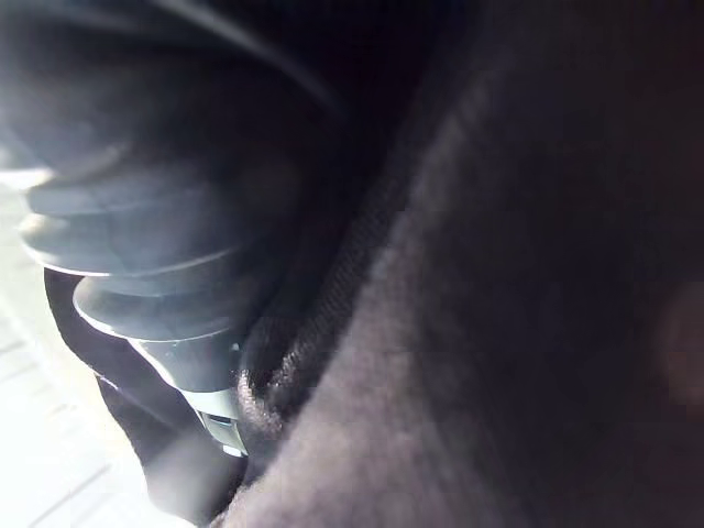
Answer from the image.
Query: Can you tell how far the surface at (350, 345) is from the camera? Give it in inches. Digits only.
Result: 1.9
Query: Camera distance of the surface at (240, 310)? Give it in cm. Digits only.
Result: 6.2
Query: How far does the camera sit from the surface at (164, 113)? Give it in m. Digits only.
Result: 0.046
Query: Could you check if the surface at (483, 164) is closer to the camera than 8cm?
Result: yes
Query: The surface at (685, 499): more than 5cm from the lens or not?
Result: no
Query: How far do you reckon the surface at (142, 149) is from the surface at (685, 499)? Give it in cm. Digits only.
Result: 7.1
